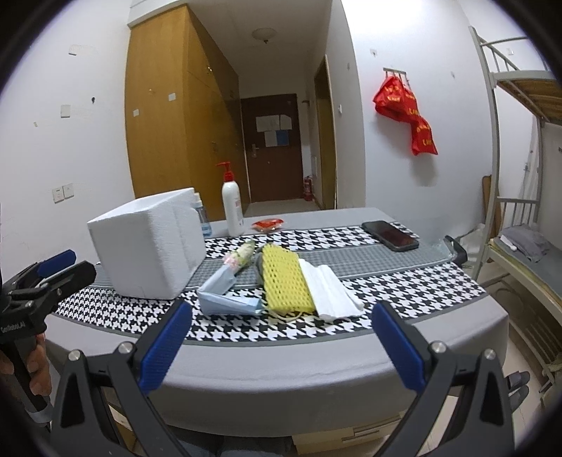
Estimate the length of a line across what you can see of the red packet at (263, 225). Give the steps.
Physical size ~ 9.0 cm
Edges: (252, 228), (283, 222)
Size in the image = sqrt((283 - 252)**2 + (228 - 222)**2) = 32 px
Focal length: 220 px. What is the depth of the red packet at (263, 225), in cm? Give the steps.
Distance = focal length * physical size / size in the image = 220 * 9.0 / 32 = 61.9 cm
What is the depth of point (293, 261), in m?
0.338
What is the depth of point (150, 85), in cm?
116.0
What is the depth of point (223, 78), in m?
2.283
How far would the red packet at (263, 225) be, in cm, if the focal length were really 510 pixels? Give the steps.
Distance = focal length * physical size / size in the image = 510 * 9.0 / 32 = 143.4 cm
